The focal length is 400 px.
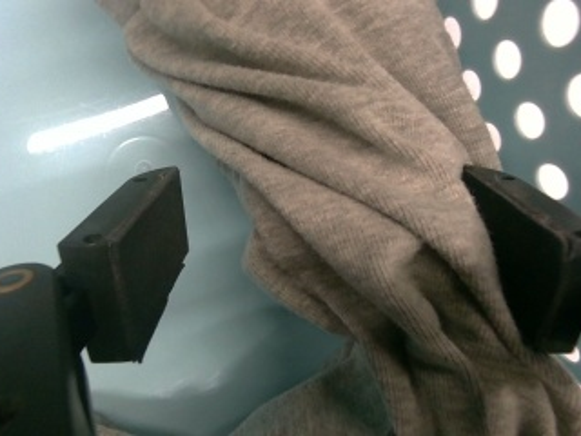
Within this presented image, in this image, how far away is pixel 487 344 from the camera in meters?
0.078

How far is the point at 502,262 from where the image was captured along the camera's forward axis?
0.266ft

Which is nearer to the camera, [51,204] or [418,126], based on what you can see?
[418,126]

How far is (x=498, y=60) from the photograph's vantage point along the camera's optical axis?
3.64 inches

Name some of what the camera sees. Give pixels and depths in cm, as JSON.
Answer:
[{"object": "basket wall", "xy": [552, 82], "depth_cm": 8.1}, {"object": "grey knit cloth", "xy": [369, 208], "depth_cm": 8.3}]

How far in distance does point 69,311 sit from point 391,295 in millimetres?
58

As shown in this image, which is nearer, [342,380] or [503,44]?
[503,44]

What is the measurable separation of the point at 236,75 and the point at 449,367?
0.081 meters

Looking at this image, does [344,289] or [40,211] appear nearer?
[344,289]

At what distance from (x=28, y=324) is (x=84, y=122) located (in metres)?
0.098

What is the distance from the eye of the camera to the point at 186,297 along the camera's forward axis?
13.7 centimetres

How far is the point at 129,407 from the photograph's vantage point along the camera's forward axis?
136mm

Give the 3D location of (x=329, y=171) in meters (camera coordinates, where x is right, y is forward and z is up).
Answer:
(0.009, 0.086, 0.010)

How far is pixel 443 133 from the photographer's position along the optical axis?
0.287ft

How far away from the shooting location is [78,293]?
0.227ft

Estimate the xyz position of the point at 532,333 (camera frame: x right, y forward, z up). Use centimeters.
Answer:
(4.7, 7.4, -2.2)

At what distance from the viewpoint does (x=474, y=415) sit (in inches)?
3.05

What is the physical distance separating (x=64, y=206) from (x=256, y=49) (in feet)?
0.293
